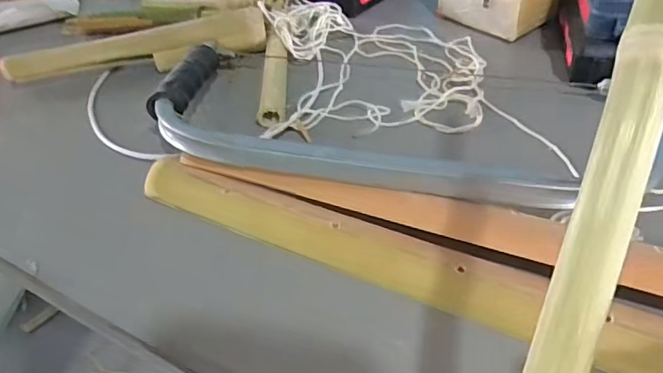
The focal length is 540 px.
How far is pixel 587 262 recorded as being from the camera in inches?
6.13

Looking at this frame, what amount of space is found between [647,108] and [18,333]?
1.251m

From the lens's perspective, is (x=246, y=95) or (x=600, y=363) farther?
(x=246, y=95)

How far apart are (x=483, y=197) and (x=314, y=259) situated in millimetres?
99

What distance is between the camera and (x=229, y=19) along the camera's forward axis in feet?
1.568

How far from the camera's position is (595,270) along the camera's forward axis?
0.508 feet

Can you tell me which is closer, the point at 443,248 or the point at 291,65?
the point at 443,248

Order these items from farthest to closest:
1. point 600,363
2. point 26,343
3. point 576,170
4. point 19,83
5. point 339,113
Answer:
point 26,343 → point 19,83 → point 339,113 → point 576,170 → point 600,363

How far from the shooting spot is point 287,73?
456mm

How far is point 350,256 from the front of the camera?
0.300 meters

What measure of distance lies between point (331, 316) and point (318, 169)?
86mm

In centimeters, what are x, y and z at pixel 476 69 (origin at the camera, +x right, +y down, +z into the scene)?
(11.4, -9.2, 42.9)

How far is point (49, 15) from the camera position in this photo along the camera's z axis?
1.826 ft

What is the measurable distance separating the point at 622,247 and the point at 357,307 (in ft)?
0.501

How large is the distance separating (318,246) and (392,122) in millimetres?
132

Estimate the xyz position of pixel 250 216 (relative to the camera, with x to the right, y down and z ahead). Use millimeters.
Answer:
(-48, 18, 325)

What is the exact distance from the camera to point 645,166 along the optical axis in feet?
0.517

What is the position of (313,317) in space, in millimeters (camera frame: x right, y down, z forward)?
(-9, 68, 283)

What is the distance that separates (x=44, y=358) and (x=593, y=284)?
1.246 meters

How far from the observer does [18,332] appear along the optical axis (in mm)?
1117

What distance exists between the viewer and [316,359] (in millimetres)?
266

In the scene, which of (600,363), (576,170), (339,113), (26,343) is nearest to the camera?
(600,363)

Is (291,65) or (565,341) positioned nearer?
(565,341)
